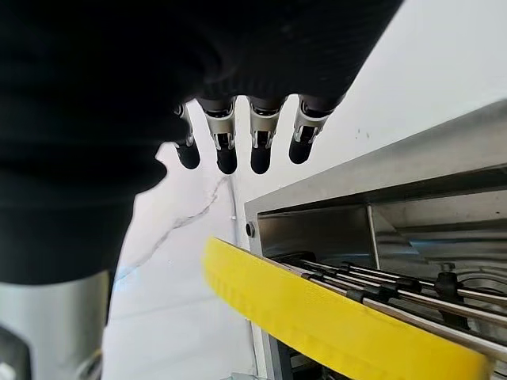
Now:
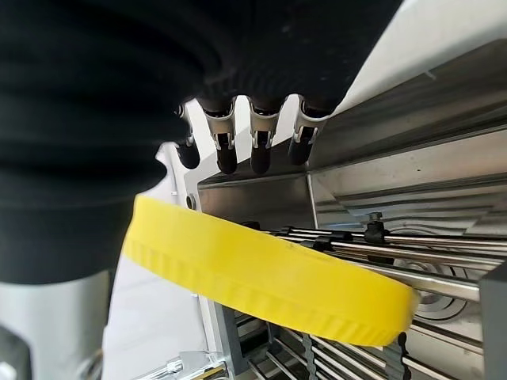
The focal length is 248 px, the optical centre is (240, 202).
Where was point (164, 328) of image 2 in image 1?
[214, 345]
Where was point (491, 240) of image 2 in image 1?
out of view
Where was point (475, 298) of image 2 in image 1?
out of view
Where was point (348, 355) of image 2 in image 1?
out of view
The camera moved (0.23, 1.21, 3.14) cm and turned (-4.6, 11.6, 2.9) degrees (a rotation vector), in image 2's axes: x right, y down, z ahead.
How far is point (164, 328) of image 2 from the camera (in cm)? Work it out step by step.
Same point in image 1: (214, 345)
Lens distortion: small
Corrected for the turn = (214, 345) rotated by (4.6, -11.6, -2.9) degrees = (171, 327)
Parallax in x = 171 - 164 = 7 px, too small to triangulate
Depth by eye ≈ 48.9 cm
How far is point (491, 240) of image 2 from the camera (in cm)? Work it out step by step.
Same point in image 1: out of view, so can't triangulate
Depth by eye ≈ 14.8 cm
